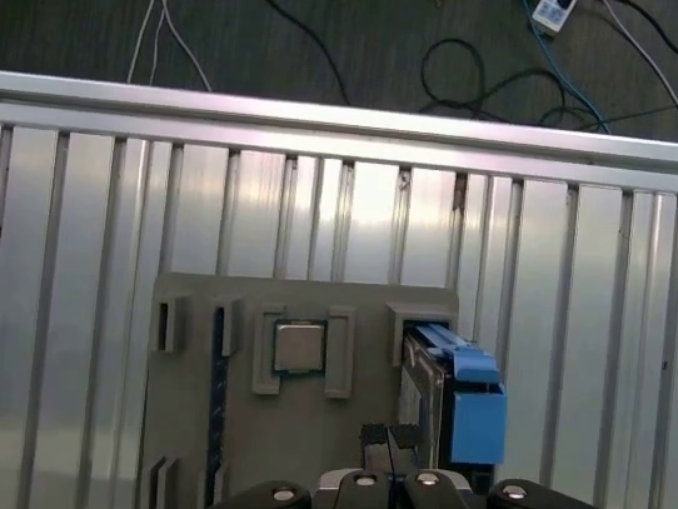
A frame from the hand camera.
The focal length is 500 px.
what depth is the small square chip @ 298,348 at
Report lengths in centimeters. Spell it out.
thirty-three centimetres
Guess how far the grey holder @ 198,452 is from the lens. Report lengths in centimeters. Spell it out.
thirty-three centimetres
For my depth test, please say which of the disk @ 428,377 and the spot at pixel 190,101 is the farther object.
the spot at pixel 190,101
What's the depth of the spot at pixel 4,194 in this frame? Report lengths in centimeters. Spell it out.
thirty-six centimetres
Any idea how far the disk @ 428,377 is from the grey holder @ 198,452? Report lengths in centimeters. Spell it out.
twenty centimetres
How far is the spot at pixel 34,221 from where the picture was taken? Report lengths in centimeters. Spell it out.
thirty-five centimetres
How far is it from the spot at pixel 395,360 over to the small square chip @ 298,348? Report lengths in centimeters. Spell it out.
seven centimetres
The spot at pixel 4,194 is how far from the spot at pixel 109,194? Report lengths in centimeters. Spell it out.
eight centimetres
